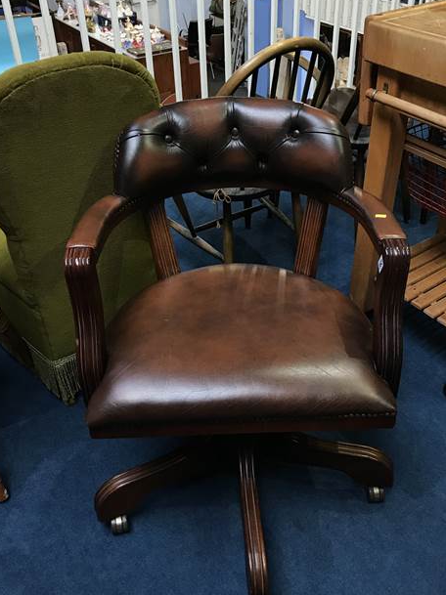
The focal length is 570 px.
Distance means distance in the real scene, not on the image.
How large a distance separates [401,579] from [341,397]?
19.9 inches

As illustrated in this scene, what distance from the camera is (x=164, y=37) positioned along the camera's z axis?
17.4 ft

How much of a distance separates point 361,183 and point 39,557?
5.90 feet

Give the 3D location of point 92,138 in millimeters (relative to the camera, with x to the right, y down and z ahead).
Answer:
(-307, -376, 1343)

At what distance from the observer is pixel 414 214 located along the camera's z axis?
2.48m

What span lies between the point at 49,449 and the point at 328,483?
2.44 ft

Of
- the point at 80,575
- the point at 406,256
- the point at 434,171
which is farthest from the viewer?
the point at 434,171

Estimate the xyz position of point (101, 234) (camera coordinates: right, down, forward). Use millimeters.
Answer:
(-243, -126, 1147)

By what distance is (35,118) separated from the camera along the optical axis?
1237mm

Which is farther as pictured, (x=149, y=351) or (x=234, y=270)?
(x=234, y=270)

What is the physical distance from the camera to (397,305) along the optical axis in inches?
42.5

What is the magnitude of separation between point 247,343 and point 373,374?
0.25 m

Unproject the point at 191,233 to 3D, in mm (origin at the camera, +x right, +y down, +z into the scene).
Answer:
(-118, -240, 2121)

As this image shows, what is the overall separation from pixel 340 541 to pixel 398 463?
0.28m

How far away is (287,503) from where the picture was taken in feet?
4.63

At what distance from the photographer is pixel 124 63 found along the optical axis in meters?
1.31

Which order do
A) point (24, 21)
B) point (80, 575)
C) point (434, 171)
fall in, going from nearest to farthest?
point (80, 575) < point (434, 171) < point (24, 21)

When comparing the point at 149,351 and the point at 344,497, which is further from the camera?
the point at 344,497

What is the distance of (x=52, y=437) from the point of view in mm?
1595

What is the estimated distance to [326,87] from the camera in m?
1.82

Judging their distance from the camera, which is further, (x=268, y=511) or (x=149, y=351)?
(x=268, y=511)

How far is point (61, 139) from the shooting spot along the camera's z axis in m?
1.30

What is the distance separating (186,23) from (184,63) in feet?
9.35
